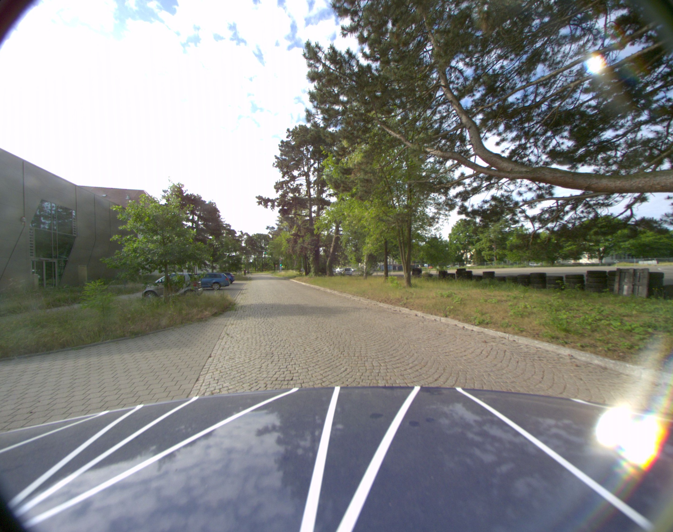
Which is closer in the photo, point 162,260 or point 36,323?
point 36,323

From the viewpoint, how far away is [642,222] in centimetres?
839

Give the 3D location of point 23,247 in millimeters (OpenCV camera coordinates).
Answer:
(-23104, -1581, 17375)

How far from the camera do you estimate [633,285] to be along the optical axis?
29.1 ft

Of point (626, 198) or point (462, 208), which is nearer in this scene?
point (626, 198)

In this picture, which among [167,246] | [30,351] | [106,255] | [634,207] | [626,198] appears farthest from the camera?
[106,255]

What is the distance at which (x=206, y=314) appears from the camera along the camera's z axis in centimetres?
852

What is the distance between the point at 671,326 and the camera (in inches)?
179

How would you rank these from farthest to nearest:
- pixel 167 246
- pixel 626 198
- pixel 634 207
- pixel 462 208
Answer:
pixel 462 208 → pixel 167 246 → pixel 634 207 → pixel 626 198

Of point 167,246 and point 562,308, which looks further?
point 167,246

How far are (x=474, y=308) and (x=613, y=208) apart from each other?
289 inches

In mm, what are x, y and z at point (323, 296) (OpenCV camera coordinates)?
(-878, 1688, 14329)

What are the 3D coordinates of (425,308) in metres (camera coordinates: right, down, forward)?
(3.06, 1.38, 8.26)

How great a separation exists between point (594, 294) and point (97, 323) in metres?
17.4

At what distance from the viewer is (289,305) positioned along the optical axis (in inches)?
433

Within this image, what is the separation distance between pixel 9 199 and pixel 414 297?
2762 centimetres

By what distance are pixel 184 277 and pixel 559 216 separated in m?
17.6

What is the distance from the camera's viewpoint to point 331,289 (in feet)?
55.8

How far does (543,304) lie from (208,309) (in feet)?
38.8

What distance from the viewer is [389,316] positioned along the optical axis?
8405 millimetres

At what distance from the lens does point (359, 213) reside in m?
13.9

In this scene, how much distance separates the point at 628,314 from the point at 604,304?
2526 millimetres

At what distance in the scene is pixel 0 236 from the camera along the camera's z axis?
15830 millimetres
